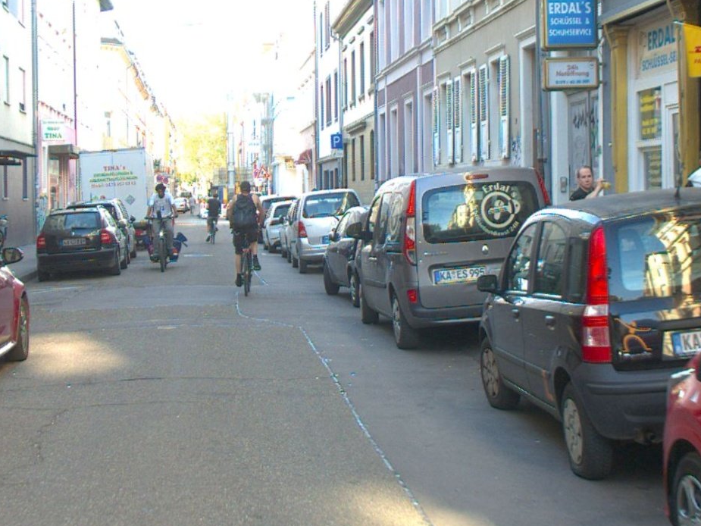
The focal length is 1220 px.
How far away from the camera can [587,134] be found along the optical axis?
18992 millimetres

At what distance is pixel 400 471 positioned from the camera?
23.6 feet

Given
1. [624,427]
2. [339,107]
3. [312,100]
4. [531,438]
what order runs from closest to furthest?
[624,427]
[531,438]
[339,107]
[312,100]

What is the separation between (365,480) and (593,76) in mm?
11352

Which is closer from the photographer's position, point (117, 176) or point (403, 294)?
point (403, 294)

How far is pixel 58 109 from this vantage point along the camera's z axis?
50.1 m

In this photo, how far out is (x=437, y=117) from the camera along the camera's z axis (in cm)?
2997

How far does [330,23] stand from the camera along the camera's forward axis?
5600 centimetres

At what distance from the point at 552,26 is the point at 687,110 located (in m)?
3.19

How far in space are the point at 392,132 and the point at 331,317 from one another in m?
21.8

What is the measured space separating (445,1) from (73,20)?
31608 millimetres

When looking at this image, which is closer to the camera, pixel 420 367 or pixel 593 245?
pixel 593 245

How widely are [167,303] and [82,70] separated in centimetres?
4492

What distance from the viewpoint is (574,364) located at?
7331 mm

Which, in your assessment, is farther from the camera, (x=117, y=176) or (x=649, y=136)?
(x=117, y=176)

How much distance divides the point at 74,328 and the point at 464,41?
1451cm

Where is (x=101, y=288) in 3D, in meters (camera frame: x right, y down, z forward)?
(-4.52, 0.45, 22.14)

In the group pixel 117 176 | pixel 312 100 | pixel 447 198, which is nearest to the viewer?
pixel 447 198

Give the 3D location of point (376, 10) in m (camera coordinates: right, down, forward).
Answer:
(0.86, -7.98, 40.39)

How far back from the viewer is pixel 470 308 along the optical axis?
1242 cm

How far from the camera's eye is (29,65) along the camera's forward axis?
42.2 metres

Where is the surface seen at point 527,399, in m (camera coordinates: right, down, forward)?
(1.31, 0.96, 9.24)

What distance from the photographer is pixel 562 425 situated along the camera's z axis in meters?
8.59
